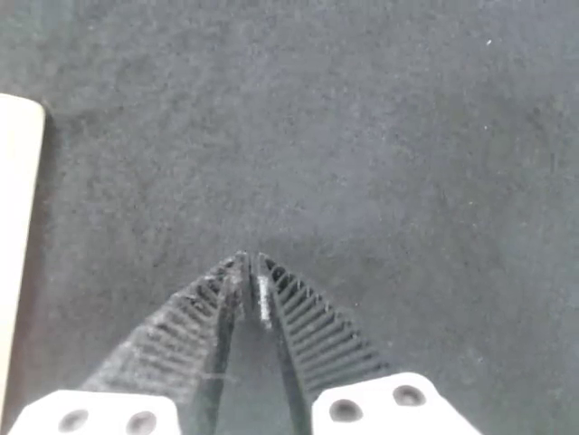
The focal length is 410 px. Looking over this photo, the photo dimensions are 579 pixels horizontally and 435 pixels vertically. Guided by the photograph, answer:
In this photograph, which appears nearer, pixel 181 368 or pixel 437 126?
pixel 181 368

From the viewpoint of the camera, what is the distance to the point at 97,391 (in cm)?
7.6

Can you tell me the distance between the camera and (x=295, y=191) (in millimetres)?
137

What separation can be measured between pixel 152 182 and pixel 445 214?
0.101 m

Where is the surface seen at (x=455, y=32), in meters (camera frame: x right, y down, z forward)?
(0.061, -0.064, 0.147)

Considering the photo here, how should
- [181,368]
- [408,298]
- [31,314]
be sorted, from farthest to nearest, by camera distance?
[408,298] > [31,314] > [181,368]

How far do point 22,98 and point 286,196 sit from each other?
0.277 ft

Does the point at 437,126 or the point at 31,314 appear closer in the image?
the point at 31,314

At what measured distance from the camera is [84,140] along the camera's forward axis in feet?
0.412

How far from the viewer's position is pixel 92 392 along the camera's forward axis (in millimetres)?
75

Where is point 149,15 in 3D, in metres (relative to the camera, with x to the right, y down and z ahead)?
(-0.042, -0.061, 0.129)

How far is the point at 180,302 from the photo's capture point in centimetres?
10.2

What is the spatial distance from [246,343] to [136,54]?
9.7cm

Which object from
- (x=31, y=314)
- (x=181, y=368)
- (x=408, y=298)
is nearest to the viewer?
(x=181, y=368)

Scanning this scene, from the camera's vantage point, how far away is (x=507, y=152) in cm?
15.1

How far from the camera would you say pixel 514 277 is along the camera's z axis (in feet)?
0.498

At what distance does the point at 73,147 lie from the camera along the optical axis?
125 mm

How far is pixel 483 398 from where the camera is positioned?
150 millimetres

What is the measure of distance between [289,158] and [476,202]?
70 millimetres

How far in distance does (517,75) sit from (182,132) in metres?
0.122

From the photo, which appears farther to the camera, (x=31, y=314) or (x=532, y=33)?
(x=532, y=33)

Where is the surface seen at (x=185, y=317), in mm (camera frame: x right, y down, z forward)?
(-23, 25, 97)

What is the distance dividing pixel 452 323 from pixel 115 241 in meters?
0.118
